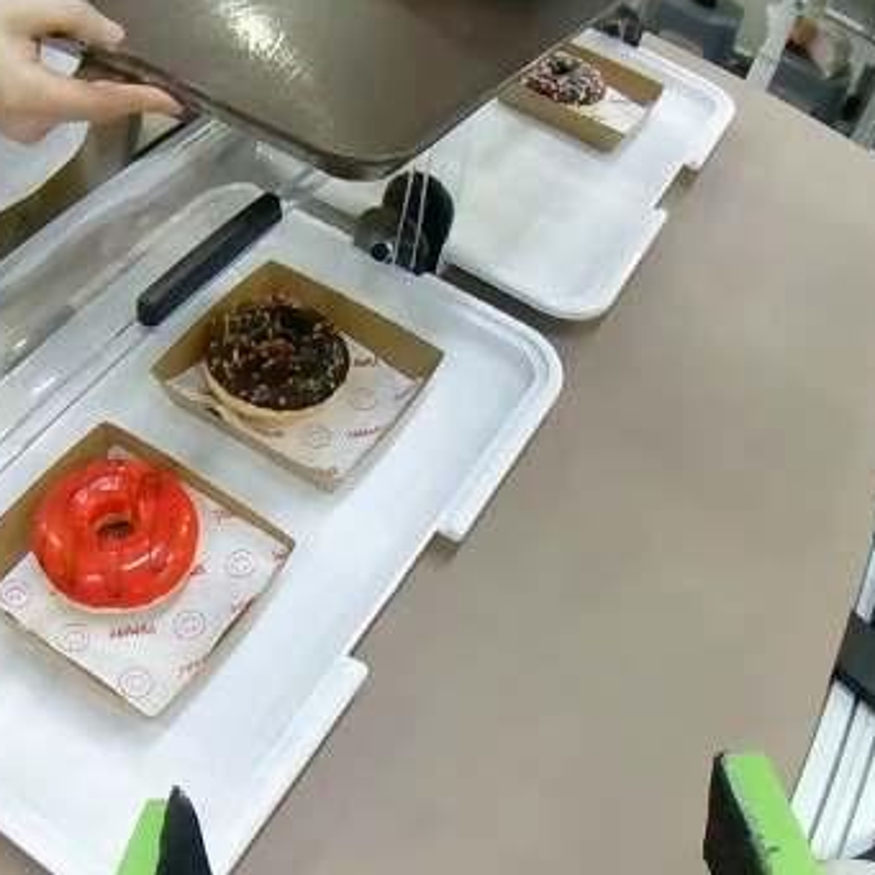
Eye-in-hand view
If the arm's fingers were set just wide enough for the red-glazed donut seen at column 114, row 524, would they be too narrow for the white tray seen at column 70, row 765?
yes
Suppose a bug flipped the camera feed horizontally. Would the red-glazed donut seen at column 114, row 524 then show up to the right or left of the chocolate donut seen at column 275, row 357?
right
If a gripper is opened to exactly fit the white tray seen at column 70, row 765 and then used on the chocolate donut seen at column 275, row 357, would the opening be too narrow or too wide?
too wide
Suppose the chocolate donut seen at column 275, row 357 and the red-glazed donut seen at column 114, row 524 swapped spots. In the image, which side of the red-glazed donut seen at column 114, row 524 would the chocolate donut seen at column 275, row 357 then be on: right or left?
left
